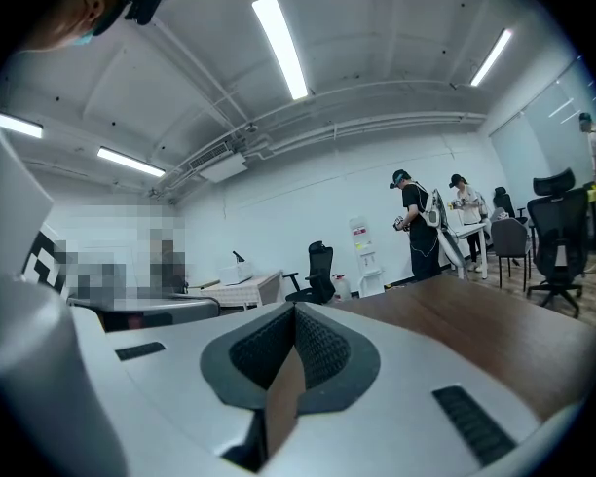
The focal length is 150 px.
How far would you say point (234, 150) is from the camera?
2239 millimetres

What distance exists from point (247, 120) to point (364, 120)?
6.305ft

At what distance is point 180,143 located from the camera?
203.7 cm

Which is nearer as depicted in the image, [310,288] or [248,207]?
[310,288]

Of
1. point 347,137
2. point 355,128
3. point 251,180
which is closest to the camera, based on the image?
point 355,128

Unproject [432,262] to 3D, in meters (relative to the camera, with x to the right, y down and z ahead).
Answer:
(1.395, 0.259, 1.215)

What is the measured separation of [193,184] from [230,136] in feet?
5.54

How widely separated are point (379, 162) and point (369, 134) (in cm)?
62.4

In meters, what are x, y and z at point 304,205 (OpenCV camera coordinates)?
(0.113, -0.582, 2.586)

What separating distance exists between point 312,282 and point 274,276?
1.973 ft

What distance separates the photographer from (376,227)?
7.505 feet

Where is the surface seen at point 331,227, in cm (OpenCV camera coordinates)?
(57.0, -18.9, 246.3)

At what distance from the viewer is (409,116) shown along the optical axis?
5.386ft

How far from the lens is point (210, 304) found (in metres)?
0.13

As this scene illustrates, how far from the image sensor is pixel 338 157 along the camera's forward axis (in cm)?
245.4

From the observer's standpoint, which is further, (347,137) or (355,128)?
(347,137)

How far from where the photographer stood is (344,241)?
241.0 cm

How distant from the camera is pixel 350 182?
94.62 inches

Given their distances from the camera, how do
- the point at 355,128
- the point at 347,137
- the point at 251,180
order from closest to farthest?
the point at 355,128
the point at 347,137
the point at 251,180

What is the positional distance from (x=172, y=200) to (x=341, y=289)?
184.90 inches

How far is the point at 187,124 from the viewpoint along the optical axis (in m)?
1.67

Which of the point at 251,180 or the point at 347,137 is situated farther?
the point at 251,180

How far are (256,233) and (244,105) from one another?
235.8 centimetres
